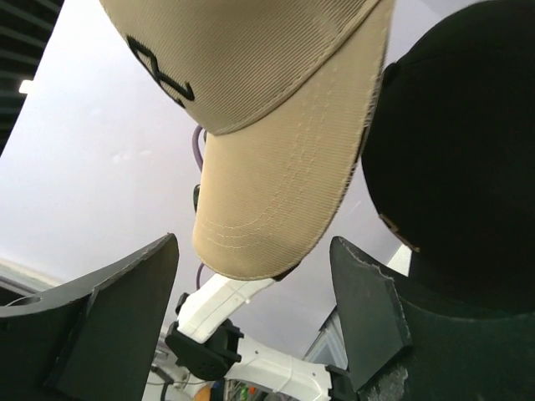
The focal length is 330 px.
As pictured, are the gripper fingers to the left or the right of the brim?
Left
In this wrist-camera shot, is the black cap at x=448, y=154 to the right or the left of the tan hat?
Right
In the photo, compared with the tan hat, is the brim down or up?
Down
